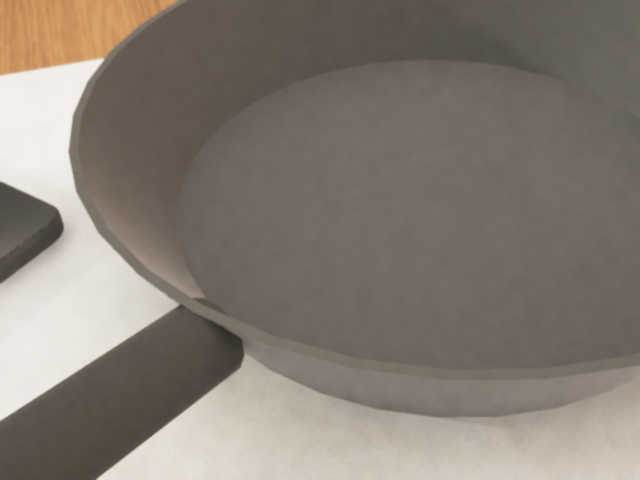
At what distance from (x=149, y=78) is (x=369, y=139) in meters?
0.086

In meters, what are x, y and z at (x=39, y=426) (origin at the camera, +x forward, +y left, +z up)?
(0.168, 0.056, -0.037)

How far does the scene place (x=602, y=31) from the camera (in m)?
0.341

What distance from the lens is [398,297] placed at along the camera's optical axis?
0.855ft

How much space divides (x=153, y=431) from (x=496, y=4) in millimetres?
250

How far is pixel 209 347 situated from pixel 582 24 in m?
0.229

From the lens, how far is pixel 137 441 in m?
0.183

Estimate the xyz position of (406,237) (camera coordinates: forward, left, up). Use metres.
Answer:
(0.281, -0.029, 0.001)

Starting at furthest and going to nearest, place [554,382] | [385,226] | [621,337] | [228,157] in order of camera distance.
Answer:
[228,157] > [385,226] > [621,337] > [554,382]

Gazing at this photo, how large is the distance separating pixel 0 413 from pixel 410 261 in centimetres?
13.1

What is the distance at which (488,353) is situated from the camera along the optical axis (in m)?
0.242

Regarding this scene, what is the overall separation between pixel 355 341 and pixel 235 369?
0.051m

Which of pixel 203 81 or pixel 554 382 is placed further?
pixel 203 81

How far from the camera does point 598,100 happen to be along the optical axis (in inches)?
13.39

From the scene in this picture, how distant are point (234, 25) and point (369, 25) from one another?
6.1 cm

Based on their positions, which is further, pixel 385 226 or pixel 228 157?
pixel 228 157

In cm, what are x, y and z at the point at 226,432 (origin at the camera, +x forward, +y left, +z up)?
(23.0, 2.5, -5.2)

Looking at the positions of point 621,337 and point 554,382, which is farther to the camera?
point 621,337

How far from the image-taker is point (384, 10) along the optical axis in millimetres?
365

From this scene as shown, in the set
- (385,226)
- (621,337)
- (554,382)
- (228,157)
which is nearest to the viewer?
(554,382)

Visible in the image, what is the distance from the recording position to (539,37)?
355 mm

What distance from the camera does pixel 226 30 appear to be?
13.39 inches

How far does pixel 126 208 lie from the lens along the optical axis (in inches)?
10.21
